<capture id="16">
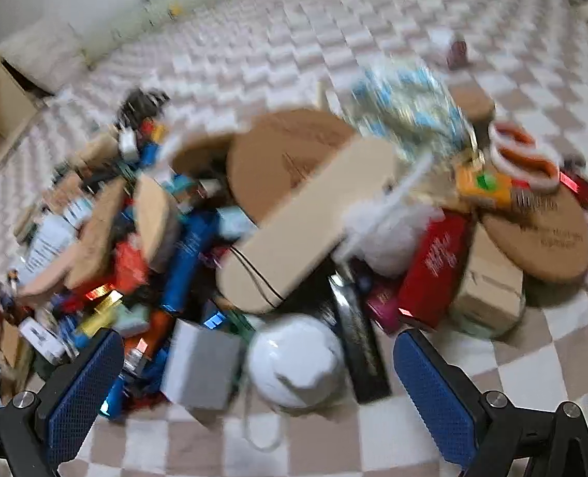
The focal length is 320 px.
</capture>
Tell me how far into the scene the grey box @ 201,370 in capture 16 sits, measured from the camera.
158 mm.
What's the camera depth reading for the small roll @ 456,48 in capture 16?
It's about 273 mm away.
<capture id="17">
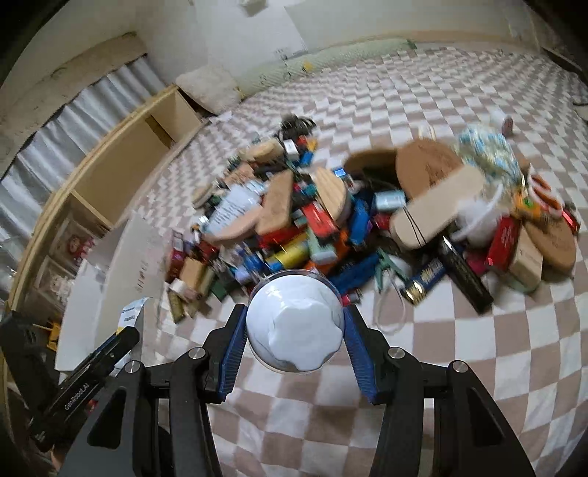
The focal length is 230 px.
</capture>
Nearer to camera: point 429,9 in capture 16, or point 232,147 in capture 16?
The nearer one is point 232,147 in capture 16.
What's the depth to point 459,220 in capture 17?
Roughly 169 mm.
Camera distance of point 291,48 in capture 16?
Depth: 422 mm.
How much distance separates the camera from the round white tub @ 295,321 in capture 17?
Approximately 86 mm.
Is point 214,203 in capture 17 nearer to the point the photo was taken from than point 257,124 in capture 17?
yep
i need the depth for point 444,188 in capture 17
I'd estimate 178 mm.
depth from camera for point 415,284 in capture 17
About 188 mm from the camera.
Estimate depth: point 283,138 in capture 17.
About 476 mm from the camera.
